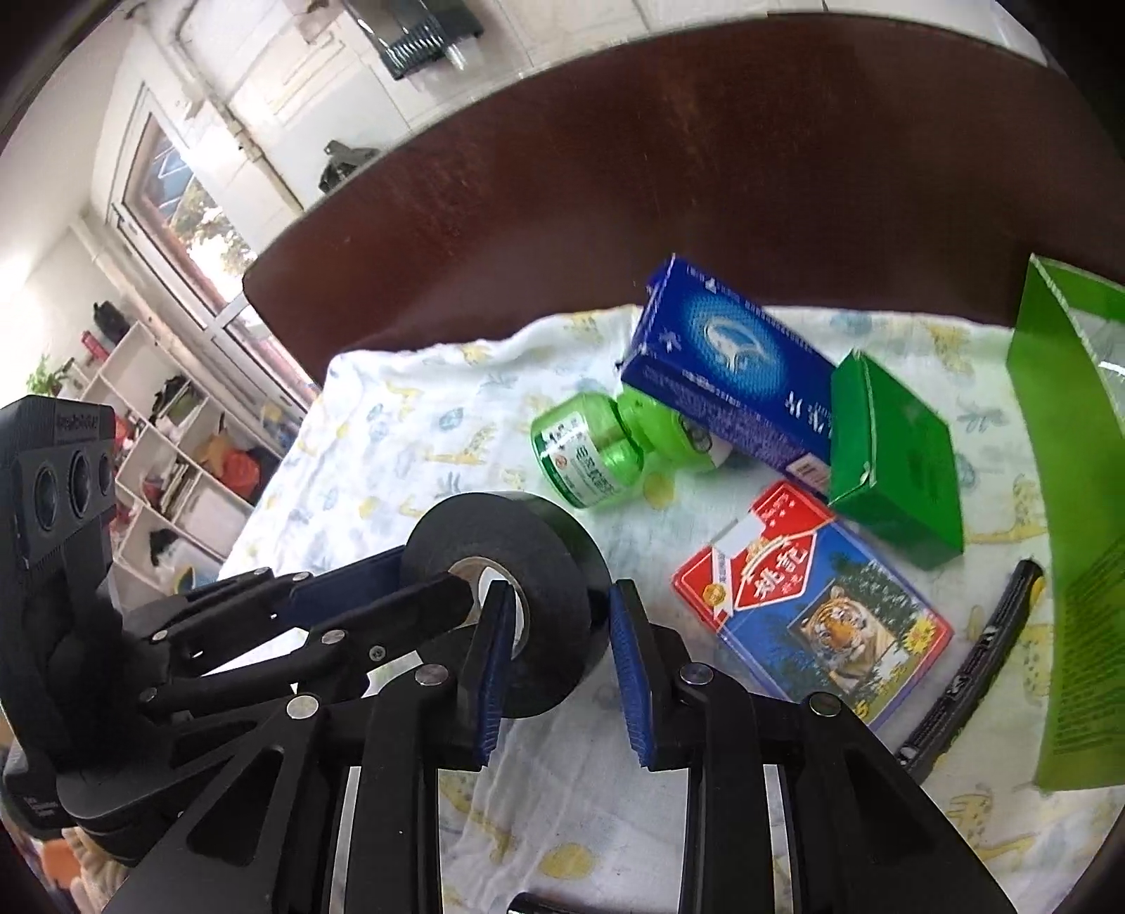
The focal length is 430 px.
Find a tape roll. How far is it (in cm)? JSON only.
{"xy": [521, 538], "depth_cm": 12.2}
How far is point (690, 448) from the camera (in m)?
0.145
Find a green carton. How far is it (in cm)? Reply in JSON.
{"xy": [892, 448], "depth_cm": 10.2}
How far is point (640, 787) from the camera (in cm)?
11.7
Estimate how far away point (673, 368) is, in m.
0.113
